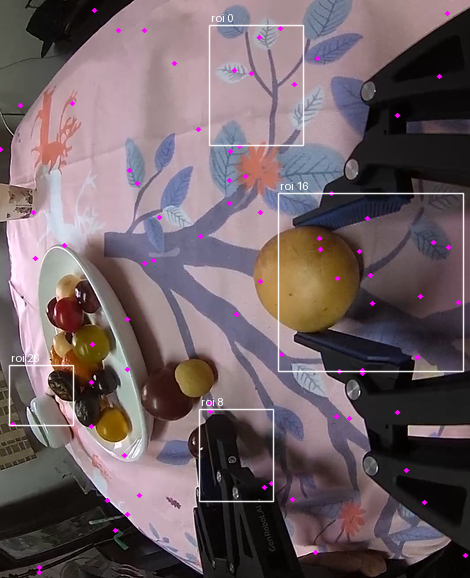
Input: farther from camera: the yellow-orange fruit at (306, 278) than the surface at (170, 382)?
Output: No.
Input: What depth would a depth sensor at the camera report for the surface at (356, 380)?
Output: About 0.074 meters.
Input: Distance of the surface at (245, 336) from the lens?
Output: About 0.161 meters.
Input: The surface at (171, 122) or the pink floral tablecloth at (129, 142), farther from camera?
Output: The pink floral tablecloth at (129, 142).
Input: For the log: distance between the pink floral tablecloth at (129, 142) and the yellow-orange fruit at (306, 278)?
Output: About 0.177 meters.
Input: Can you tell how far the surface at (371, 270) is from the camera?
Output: About 0.112 meters.
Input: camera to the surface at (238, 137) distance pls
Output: About 0.133 meters.
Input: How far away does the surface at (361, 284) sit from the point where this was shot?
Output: About 0.117 meters.
